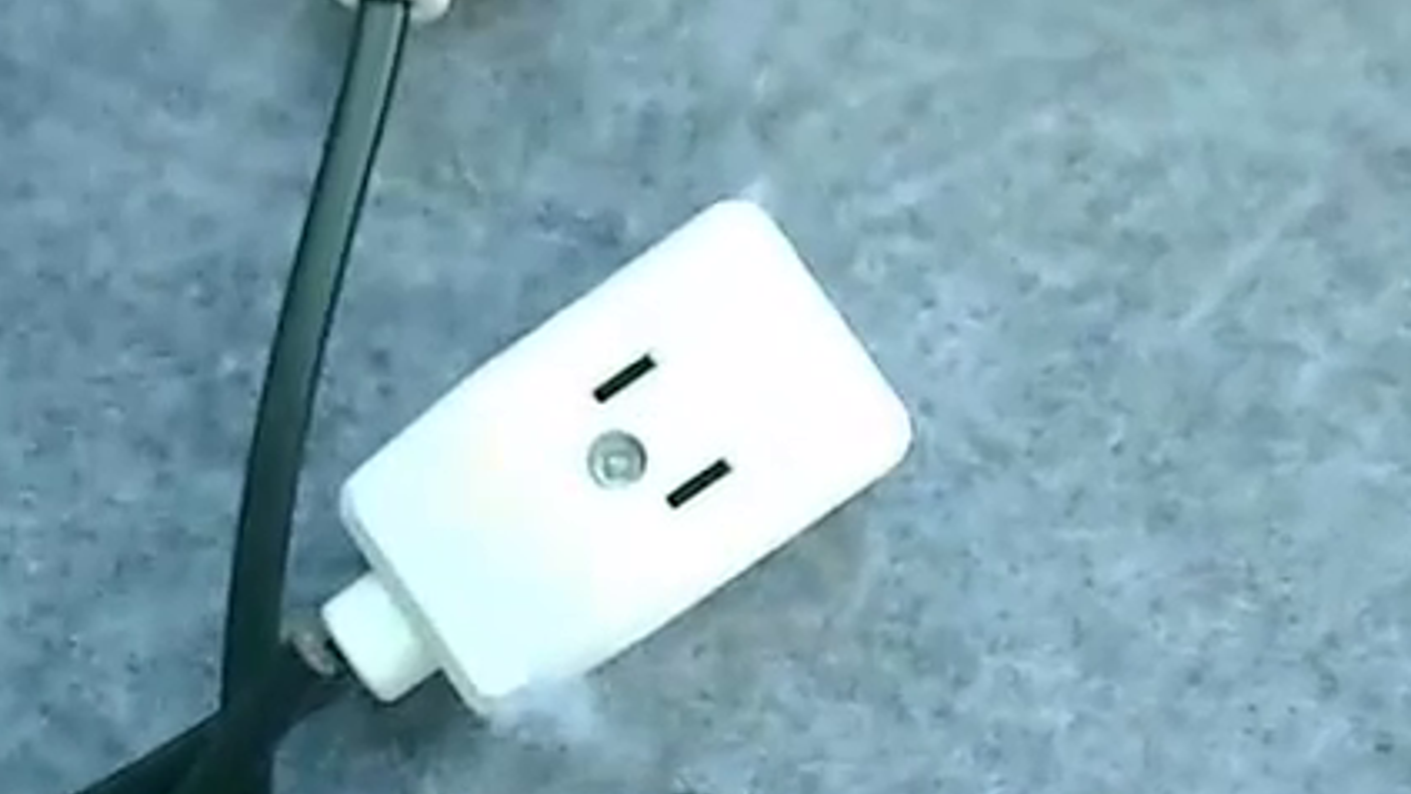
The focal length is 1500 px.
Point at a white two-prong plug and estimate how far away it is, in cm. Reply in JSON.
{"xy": [695, 412], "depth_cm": 13.7}
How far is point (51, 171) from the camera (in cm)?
15.6
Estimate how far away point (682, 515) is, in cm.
13.6
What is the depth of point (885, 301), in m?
0.16
